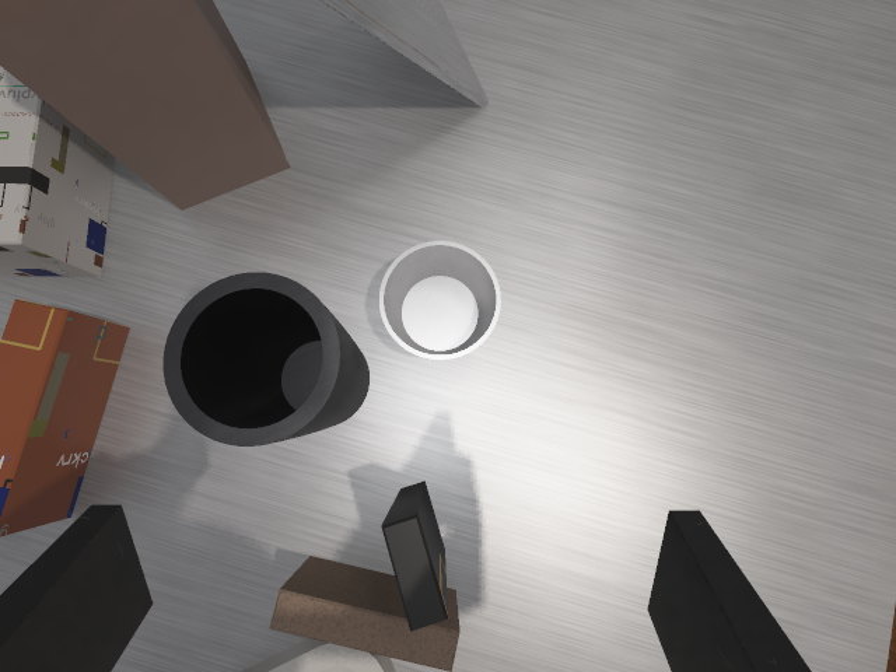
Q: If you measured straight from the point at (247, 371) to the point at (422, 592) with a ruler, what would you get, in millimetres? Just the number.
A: 100
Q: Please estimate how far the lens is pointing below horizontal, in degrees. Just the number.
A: 81
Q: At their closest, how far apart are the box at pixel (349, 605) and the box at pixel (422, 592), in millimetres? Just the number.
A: 9
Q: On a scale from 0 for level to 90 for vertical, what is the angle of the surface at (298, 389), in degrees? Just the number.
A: 0
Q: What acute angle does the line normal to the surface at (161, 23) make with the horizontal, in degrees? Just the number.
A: 0
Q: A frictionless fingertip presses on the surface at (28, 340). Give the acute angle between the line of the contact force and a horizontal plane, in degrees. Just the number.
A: 90
